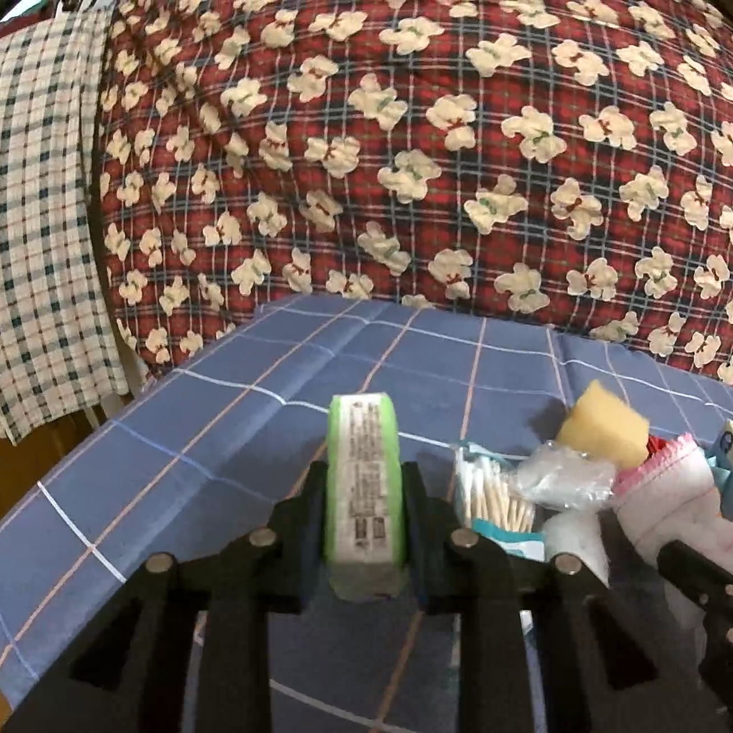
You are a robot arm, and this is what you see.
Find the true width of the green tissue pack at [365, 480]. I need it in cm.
2.3cm
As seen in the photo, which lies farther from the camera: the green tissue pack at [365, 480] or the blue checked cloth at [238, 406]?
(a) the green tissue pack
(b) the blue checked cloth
(b) the blue checked cloth
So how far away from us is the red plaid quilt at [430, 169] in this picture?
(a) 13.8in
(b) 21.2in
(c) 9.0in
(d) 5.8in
(a) 13.8in
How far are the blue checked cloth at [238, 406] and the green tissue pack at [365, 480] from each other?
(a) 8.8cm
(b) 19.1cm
(b) 19.1cm
